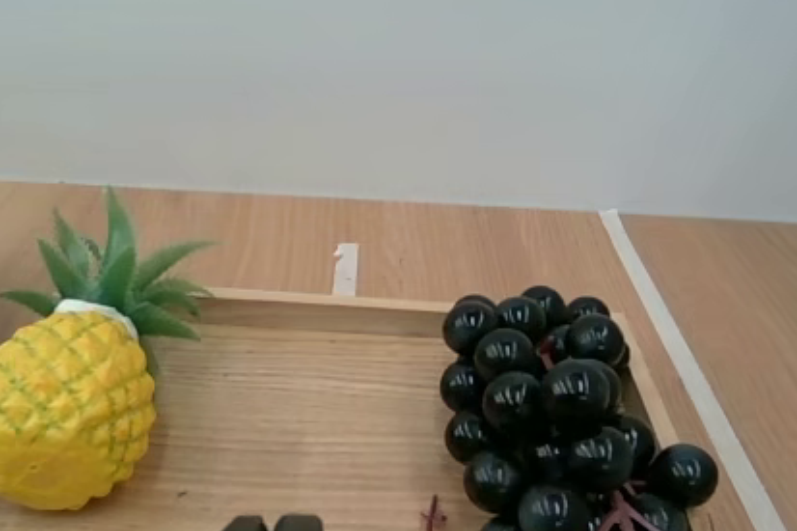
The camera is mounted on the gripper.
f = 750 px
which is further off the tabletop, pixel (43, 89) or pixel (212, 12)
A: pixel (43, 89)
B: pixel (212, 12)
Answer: B
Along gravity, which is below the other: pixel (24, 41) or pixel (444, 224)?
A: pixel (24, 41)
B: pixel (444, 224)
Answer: B
